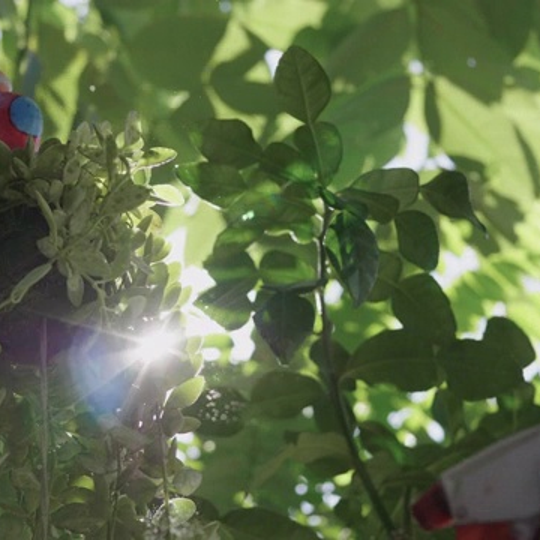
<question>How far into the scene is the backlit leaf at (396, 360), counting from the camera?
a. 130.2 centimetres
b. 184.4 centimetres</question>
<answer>a. 130.2 centimetres</answer>
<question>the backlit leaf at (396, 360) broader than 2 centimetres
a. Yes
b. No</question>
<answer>a. Yes</answer>
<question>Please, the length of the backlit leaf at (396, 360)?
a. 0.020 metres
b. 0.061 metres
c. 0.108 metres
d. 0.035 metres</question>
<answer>b. 0.061 metres</answer>
